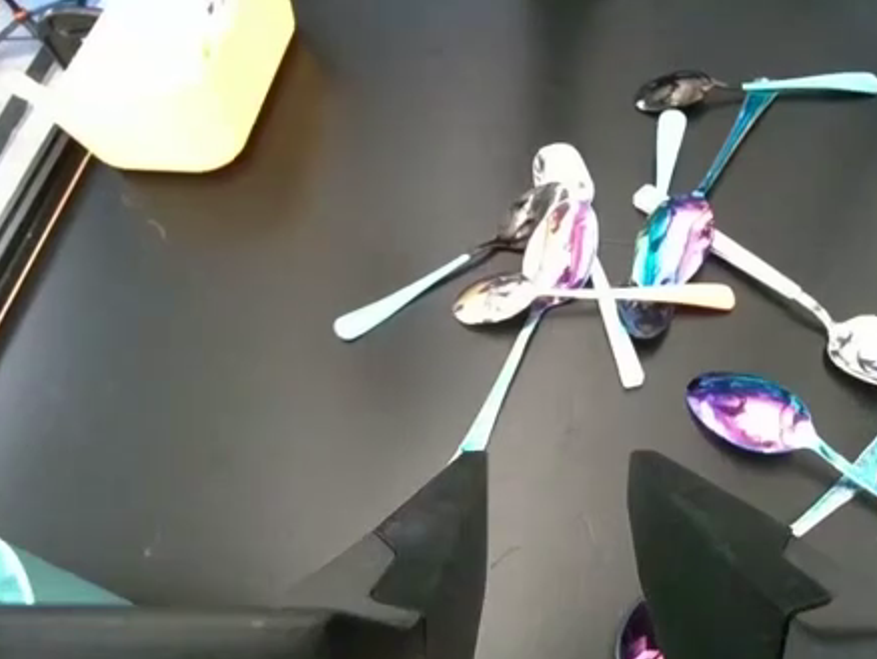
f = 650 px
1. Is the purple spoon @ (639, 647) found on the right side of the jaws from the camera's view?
Yes
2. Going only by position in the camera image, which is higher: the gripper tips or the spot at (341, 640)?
The gripper tips
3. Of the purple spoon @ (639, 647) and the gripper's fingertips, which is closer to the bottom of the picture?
The purple spoon @ (639, 647)
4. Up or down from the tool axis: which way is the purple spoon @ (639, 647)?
Down
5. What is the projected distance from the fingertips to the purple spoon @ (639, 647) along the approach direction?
142mm
